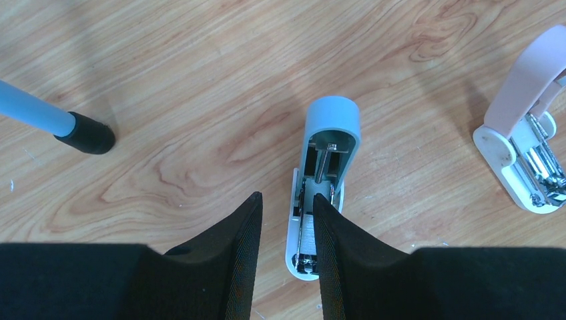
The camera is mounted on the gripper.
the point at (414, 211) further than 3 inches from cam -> Yes.
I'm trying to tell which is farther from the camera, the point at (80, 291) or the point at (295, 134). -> The point at (295, 134).
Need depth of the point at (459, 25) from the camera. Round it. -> Approximately 7 inches.
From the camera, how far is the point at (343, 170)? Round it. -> Approximately 5 inches.
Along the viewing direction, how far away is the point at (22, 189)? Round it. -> Approximately 7 inches.
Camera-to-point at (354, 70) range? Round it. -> Approximately 7 inches.
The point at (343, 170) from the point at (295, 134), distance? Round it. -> Approximately 2 inches.
